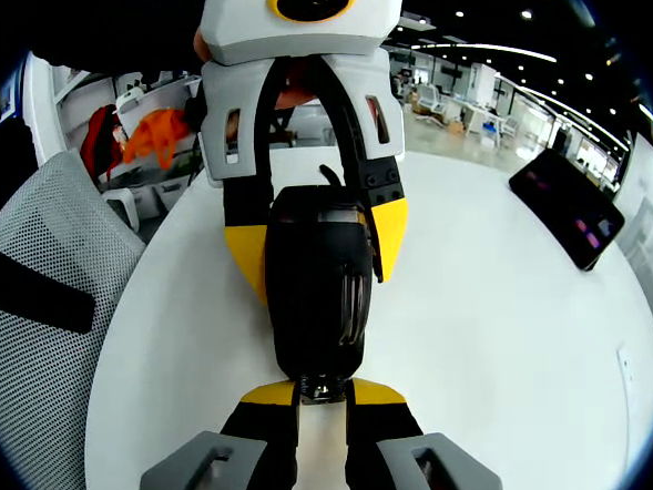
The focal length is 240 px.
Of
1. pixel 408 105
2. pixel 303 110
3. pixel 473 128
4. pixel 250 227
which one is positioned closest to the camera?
pixel 250 227

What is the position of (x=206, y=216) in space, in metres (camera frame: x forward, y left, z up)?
(0.251, 0.141, 0.035)

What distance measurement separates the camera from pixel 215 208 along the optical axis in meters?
0.263

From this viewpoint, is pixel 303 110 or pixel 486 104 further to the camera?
pixel 486 104

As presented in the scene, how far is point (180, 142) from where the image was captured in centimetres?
80.2

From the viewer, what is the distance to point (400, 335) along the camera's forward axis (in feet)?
0.493

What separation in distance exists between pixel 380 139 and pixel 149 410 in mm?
223

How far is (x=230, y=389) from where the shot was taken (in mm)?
117

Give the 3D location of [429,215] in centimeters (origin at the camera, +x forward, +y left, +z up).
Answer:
(25.7, -12.1, 3.6)

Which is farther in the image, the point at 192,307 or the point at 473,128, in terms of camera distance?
the point at 473,128

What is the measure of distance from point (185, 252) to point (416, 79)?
5.691m

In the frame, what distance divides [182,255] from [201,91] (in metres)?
0.165

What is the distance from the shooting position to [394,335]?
0.493 feet

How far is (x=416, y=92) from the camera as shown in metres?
3.745

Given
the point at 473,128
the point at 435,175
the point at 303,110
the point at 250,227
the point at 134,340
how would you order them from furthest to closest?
the point at 473,128 > the point at 303,110 > the point at 435,175 > the point at 134,340 > the point at 250,227

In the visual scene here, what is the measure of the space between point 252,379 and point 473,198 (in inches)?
13.88

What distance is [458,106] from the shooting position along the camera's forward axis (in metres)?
3.233

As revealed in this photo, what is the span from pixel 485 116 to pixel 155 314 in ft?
16.174

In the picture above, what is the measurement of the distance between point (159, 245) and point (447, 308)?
11.49 inches

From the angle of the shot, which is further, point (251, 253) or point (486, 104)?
point (486, 104)

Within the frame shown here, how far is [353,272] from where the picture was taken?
0.087 metres

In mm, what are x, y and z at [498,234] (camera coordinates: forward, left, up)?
(236, -214, 18)

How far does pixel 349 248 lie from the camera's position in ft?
0.289
